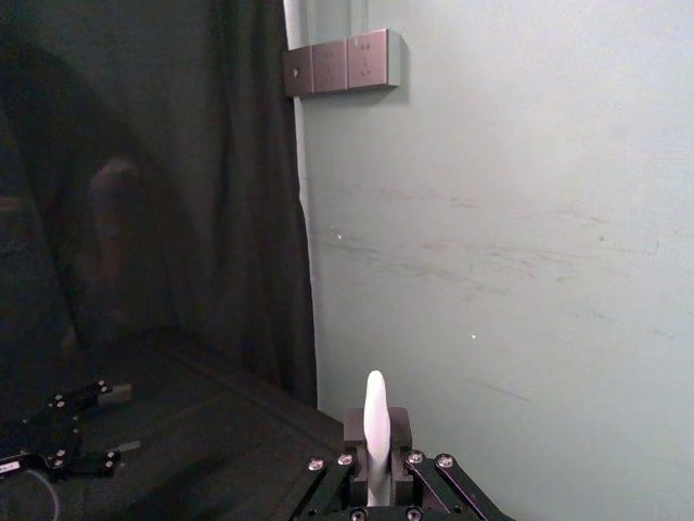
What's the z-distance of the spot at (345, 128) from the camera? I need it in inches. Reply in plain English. Looking through the camera, the spot at (345, 128) is about 34.1 in away.
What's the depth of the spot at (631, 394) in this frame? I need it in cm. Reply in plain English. Seen from the camera, the spot at (631, 394) lies at a depth of 63.2 cm.
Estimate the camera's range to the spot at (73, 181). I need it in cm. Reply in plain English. The spot at (73, 181) sits 77.7 cm from the camera.
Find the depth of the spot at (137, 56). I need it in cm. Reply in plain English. The spot at (137, 56) is at a depth of 78.1 cm.
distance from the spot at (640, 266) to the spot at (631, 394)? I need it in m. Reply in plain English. Straight-line distance, the spot at (640, 266) to the spot at (631, 394): 0.198 m.
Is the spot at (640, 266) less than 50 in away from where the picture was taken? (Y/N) Y.
